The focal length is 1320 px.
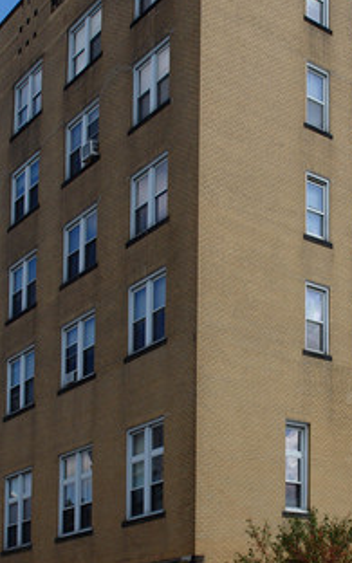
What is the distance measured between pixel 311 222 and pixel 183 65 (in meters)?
4.97

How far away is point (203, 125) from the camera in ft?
94.9

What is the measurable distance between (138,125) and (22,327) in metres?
9.53

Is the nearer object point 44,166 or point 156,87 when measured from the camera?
point 156,87

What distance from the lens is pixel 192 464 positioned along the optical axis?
27637 millimetres

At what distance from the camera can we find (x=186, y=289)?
28523 mm

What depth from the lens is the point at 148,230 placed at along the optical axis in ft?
100

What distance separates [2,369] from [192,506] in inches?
553

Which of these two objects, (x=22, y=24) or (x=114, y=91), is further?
(x=22, y=24)

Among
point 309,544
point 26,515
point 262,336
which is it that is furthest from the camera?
point 26,515

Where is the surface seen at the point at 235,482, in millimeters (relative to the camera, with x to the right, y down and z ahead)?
(1272, 4271, 28195)

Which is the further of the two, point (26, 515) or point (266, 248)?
point (26, 515)

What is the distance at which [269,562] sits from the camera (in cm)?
2585

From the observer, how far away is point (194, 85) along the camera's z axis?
29253mm

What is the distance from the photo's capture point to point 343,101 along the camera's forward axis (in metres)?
33.0

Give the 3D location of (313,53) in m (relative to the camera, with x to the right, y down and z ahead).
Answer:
(3.38, -5.65, 32.21)

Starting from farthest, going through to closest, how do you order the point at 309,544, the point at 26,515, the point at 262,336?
the point at 26,515
the point at 262,336
the point at 309,544

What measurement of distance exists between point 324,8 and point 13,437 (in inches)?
602

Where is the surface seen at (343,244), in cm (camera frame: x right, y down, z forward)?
(413, -91, 3223)

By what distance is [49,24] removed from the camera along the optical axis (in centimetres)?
3913

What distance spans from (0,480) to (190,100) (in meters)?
15.1

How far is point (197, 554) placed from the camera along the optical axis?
27260 millimetres

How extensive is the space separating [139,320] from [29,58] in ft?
42.7
